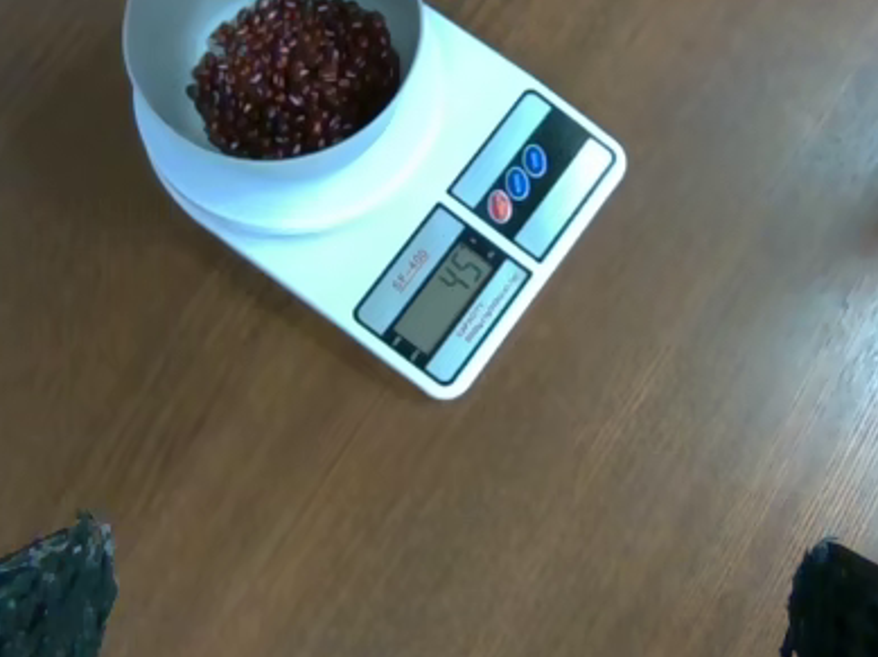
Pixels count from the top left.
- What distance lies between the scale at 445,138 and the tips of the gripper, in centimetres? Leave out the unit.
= 28.3
